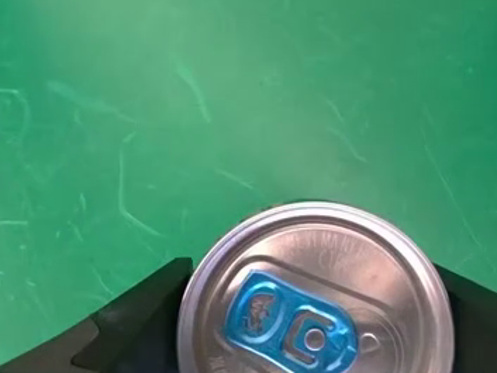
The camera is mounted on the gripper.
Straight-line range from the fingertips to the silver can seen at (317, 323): two centimetres.
